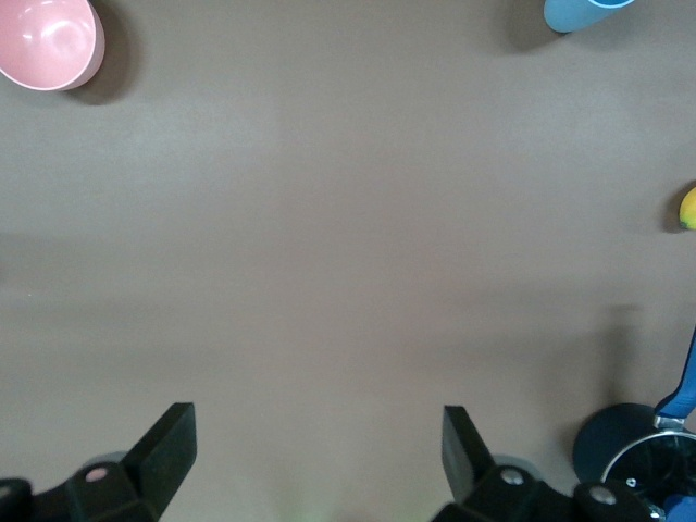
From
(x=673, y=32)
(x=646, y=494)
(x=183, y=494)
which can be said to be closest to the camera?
(x=673, y=32)

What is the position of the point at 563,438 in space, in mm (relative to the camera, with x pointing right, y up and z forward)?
(315, -261, 618)

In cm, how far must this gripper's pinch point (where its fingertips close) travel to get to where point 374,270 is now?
42.0

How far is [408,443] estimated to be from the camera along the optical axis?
0.624 meters

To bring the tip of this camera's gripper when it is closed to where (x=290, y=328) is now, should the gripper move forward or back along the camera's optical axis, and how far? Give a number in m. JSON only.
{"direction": "forward", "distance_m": 0.433}

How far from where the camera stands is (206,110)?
54.7 cm

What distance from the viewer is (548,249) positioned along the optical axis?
0.569 m

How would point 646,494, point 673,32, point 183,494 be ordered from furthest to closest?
point 183,494 > point 646,494 > point 673,32

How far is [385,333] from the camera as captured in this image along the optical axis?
0.595 metres

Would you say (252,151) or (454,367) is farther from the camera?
(454,367)

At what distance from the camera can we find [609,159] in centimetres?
54.7

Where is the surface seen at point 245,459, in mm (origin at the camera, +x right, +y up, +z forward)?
(-160, -298, 634)

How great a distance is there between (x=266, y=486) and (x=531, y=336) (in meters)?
0.455

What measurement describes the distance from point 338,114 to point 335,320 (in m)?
0.277

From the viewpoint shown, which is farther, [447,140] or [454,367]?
[454,367]

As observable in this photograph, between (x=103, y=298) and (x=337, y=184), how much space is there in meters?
0.370

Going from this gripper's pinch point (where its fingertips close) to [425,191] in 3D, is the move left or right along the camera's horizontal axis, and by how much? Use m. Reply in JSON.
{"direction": "right", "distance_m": 0.110}

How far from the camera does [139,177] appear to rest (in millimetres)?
564

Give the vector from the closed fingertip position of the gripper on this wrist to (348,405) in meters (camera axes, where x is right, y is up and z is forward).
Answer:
(0.008, -0.149, 0.451)

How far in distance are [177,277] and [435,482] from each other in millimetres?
487

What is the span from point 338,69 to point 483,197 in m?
0.251

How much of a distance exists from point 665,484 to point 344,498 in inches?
18.01

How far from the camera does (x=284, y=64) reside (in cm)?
53.5

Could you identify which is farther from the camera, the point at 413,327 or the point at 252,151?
the point at 413,327

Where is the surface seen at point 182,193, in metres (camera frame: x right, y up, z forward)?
(-0.227, 0.094, 0.566)

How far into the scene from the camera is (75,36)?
52.6 centimetres

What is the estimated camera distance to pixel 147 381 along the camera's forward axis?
2.019 feet
